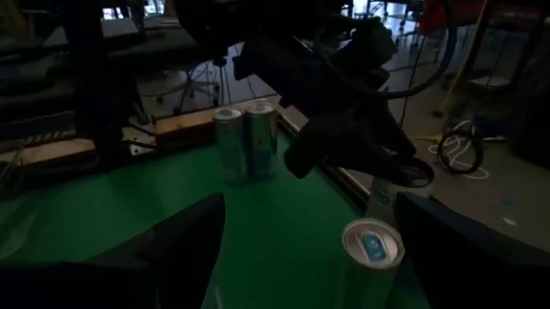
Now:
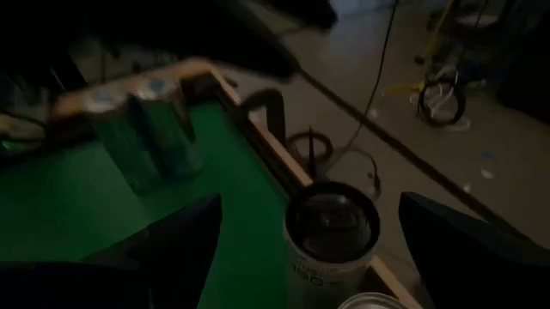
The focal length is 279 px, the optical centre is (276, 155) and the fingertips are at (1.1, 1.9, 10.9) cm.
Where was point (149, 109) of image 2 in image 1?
[254, 122]
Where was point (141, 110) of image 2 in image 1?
[249, 122]
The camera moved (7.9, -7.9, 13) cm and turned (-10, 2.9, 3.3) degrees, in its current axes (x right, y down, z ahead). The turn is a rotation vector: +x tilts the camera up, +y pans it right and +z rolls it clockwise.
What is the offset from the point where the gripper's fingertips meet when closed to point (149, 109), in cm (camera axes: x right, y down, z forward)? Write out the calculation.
In image 1: (254, 122)
Lens distortion: small
Corrected for the turn = (254, 122) rotated by (10, -2.9, -3.3) degrees = (235, 73)
Shift in x = 235 - 149 = 86 px
Pixels from centre = 235 - 276 = -41 px
Depth = (focal length * move right - pixels from centre * move ahead) / shift = (279 * 7.9 - (-41) * 13) / 86 = (2204.1 - (-533)) / 86 = 2737.1 / 86 = 31.8 cm
Right of the camera = (x - centre x) * depth / focal length = (149 - 276) * 31.8 / 279 = -14.5 cm
Down from the camera = (y - centre y) * depth / focal length = (109 - 155) * 31.8 / 279 = -5.2 cm
Offset = (right, down, depth) - fingertips = (-14.5, -5.2, 31.8) - (1.1, 1.9, 10.9) = (-15.6, -7.1, 20.9) cm
If I closed now, would that point be between the fingertips? no
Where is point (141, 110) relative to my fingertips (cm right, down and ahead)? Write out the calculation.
In image 1: (249, 122)
Lens distortion: small
Corrected for the turn = (249, 122) rotated by (10, -2.9, -3.3) degrees = (230, 73)
Shift in x = 230 - 141 = 89 px
Pixels from centre = 230 - 276 = -46 px
Depth = (focal length * move right - pixels from centre * move ahead) / shift = (279 * 7.9 - (-46) * 13) / 89 = (2204.1 - (-598)) / 89 = 2802.1 / 89 = 31.5 cm
Right of the camera: about -15.4 cm
Down from the camera: about -5.2 cm
Offset = (right, down, depth) - fingertips = (-15.4, -5.2, 31.5) - (1.1, 1.9, 10.9) = (-16.5, -7.1, 20.6) cm
If I closed now, would that point be between the fingertips? no
